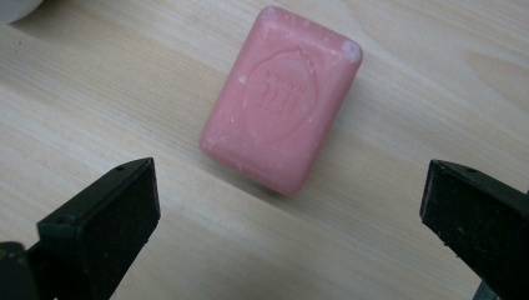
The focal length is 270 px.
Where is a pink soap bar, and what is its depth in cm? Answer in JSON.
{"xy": [292, 73], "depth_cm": 11.9}
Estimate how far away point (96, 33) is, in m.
0.156
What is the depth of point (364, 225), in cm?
14.7
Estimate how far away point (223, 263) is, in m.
0.152
